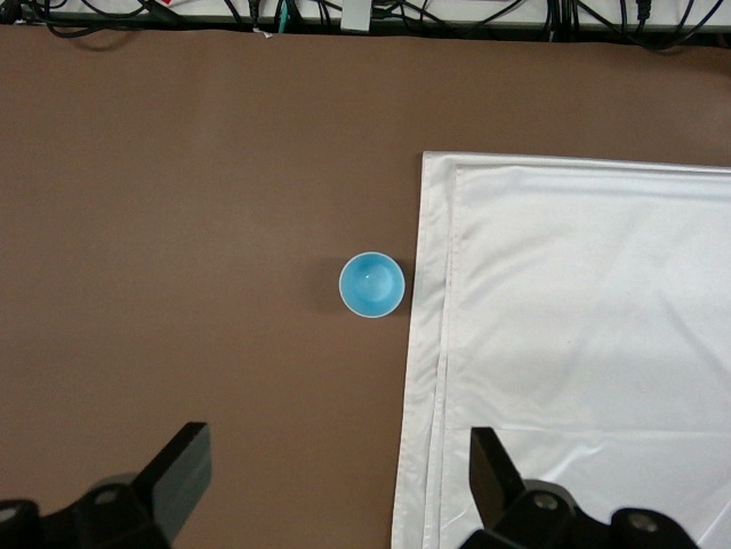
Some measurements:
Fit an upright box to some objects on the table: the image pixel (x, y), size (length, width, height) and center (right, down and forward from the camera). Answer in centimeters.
- blue bowl: [371, 284]; [8.0, 8.0, 3.8]; [1.0, 1.2, 58.0] cm

